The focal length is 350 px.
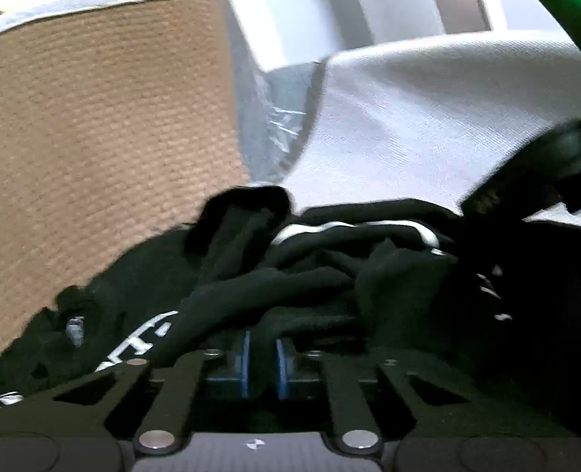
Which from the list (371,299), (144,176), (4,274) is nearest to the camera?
(371,299)

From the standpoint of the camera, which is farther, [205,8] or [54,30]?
[205,8]

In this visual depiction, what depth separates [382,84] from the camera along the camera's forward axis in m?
0.432

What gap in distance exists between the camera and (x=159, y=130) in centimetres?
39.9

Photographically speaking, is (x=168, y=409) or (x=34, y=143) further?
(x=34, y=143)

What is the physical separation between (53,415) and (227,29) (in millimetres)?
546

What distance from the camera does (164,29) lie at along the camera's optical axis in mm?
385

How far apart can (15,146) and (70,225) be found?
0.123m

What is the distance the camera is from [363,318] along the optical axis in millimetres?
144

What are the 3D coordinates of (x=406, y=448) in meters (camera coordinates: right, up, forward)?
(0.023, -0.041, 0.053)

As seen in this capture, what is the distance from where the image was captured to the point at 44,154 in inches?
12.31

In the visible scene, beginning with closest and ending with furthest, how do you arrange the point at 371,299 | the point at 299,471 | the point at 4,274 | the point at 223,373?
the point at 299,471
the point at 223,373
the point at 371,299
the point at 4,274

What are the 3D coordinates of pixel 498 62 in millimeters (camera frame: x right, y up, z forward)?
(259, 210, 314)

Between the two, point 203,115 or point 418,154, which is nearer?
point 418,154

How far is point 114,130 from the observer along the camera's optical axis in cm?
36.5

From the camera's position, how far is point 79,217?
345mm

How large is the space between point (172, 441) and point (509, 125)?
0.400m

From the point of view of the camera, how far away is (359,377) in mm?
85

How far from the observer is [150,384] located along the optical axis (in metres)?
0.081

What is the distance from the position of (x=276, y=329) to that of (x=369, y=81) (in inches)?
16.90

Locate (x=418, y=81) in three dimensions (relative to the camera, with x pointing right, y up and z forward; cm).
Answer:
(17.3, 20.3, 39.0)

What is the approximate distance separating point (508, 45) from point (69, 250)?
1.925 ft

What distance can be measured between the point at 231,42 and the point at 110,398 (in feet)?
1.728
